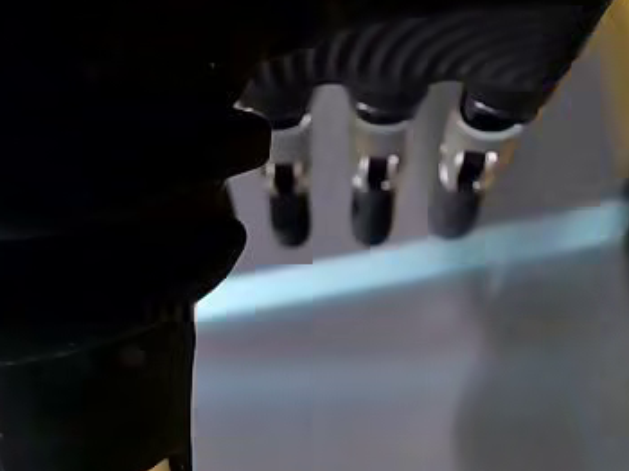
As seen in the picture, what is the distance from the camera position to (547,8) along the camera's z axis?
0.083m

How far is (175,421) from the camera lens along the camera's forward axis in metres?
0.073

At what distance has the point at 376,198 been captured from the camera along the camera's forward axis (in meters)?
0.184

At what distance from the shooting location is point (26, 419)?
60 millimetres

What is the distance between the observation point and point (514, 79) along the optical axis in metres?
0.100

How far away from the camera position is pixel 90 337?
5.7cm

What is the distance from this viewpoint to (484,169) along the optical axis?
0.561 feet

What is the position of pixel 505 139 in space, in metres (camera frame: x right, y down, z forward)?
(0.053, -0.026, 0.156)

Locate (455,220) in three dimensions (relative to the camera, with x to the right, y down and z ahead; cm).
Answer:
(4.7, -0.5, 18.3)

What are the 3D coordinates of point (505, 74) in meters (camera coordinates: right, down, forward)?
(0.032, -0.027, 0.097)

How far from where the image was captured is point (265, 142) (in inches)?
2.87

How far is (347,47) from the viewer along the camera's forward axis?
84 millimetres
